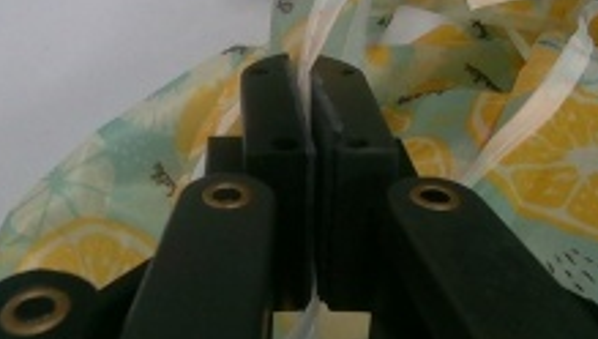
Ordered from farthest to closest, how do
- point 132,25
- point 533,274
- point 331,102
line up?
point 132,25
point 331,102
point 533,274

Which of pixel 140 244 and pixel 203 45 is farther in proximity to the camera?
pixel 203 45

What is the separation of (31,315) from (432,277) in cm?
4.3

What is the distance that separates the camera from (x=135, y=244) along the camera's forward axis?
201 millimetres

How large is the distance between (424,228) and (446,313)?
0.042ft

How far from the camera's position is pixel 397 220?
0.246ft

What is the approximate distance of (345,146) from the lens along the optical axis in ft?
0.278

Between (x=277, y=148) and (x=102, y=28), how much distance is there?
199 mm

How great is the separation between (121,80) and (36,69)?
1.43 inches

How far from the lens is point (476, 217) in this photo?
0.247 ft

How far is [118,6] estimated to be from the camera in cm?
26.5

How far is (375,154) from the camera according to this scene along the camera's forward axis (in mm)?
84

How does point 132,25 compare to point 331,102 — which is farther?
point 132,25

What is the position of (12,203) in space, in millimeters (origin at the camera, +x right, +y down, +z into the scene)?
(-110, 13, 220)

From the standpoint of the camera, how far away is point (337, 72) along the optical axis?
112 mm

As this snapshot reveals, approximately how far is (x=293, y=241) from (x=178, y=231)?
0.078 ft

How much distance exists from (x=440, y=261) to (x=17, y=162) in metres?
0.204

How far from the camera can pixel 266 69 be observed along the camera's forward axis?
0.372 ft

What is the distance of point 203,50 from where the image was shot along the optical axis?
26.4 cm

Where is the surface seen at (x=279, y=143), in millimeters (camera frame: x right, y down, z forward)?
(-3, -4, 89)

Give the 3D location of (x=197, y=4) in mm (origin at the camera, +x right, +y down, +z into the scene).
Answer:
(-48, -79, 275)

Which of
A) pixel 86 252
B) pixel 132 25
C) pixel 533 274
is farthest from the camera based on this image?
pixel 132 25

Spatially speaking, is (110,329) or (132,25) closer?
(110,329)
